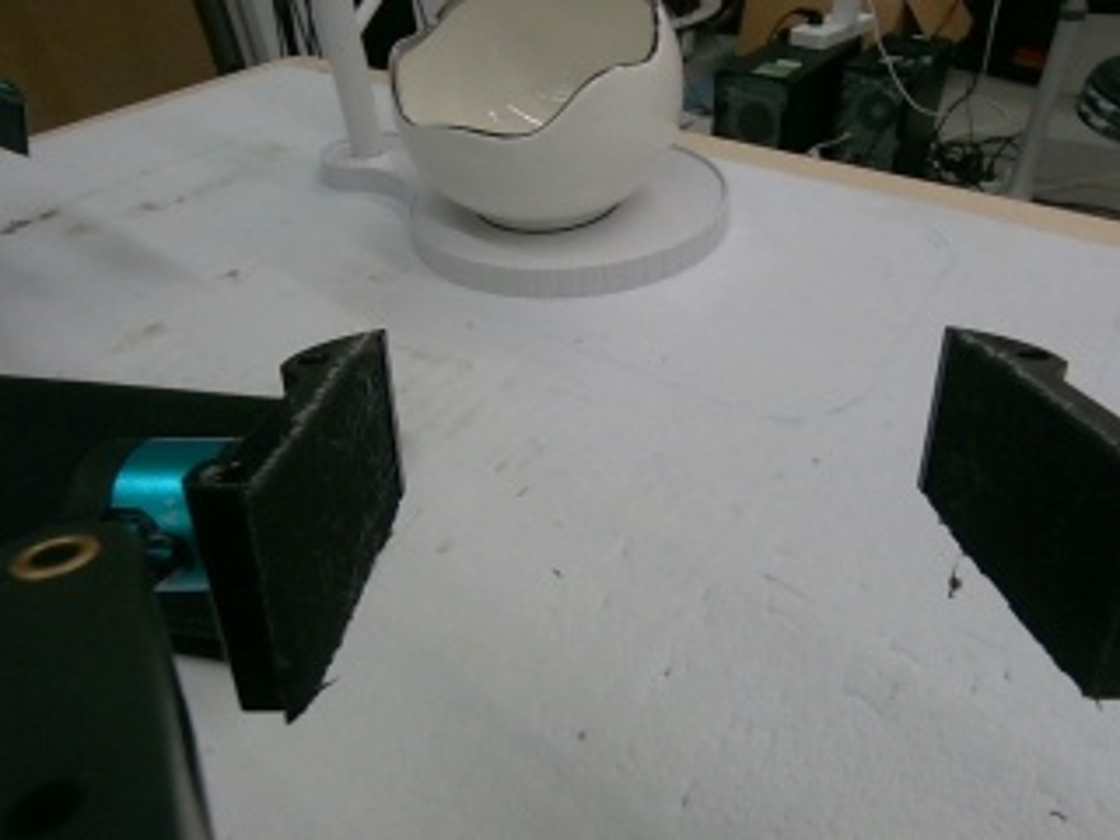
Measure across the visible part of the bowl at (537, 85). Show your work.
Real size ≈ 12.5 cm
Edge pixels: (397, 115), (677, 115)
Size in pixels = 677 − 397 = 280 px
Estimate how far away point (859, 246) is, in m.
0.37
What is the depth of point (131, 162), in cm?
50.2
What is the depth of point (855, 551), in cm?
22.8
